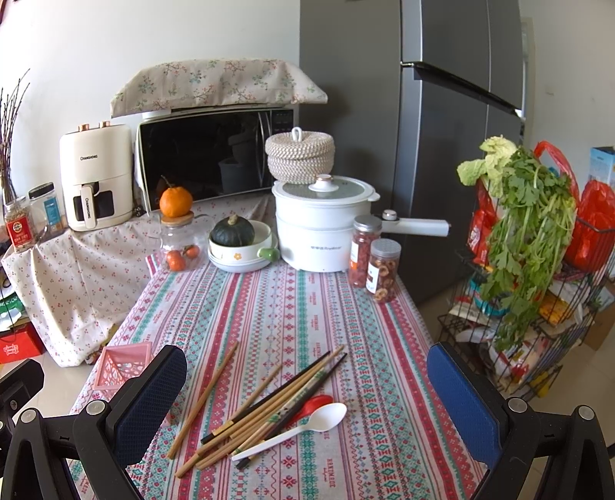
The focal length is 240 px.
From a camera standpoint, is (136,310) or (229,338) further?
(136,310)

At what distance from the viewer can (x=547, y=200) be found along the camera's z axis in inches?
10.46

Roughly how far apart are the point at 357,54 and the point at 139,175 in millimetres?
746

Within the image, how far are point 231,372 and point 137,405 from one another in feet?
1.230

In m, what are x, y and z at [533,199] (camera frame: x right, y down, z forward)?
(0.273, -0.073, 0.261)

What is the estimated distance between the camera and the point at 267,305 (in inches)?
22.03

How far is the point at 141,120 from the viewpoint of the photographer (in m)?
0.779

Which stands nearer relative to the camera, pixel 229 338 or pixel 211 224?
pixel 229 338

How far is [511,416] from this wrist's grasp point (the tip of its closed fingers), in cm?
9.3

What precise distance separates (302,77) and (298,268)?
1.796 feet

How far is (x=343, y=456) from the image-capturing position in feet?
0.943

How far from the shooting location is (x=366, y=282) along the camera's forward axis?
0.574 meters

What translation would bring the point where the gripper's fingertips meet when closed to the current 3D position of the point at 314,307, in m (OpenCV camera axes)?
(0.009, 0.060, 0.429)

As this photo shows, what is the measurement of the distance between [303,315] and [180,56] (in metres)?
0.992

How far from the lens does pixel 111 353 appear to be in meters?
0.301

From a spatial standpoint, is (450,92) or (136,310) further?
(450,92)

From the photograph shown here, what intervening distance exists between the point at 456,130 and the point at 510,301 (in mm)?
618

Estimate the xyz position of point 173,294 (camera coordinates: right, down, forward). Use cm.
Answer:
(-29.8, 7.8, 57.3)

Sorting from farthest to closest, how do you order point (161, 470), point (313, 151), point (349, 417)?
point (313, 151) > point (349, 417) > point (161, 470)

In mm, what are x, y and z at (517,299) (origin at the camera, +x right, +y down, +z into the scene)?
(307, 60, 335)

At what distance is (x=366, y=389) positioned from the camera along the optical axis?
0.385 m

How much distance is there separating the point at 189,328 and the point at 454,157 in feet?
2.828

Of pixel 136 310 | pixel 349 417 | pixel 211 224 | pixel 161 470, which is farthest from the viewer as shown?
pixel 211 224

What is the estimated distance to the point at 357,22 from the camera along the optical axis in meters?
0.659

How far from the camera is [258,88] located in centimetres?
67.4

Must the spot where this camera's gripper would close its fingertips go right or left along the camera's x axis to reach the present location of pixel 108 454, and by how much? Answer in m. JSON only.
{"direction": "left", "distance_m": 0.050}

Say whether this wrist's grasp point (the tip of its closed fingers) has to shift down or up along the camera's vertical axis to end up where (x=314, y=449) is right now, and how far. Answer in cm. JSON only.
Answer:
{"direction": "down", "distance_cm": 20.1}
